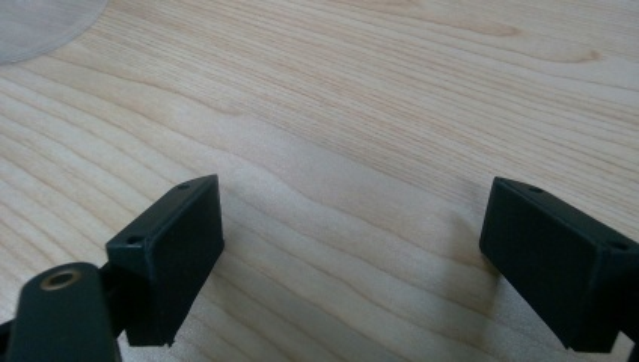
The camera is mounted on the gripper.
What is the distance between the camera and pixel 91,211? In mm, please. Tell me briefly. The depth of pixel 91,211 is 108 millimetres.
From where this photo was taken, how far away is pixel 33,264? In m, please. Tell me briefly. In this image, the depth of pixel 33,264 is roughly 0.099 metres.
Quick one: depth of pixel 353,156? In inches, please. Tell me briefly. Seen from the camera, pixel 353,156 lies at a depth of 4.6 inches.
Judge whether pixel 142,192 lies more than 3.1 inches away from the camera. yep
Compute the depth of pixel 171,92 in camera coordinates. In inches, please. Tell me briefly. Pixel 171,92 lies at roughly 5.2 inches from the camera.
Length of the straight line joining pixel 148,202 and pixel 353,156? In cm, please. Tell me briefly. Between pixel 148,202 and pixel 353,156, the distance is 7.2 centimetres.
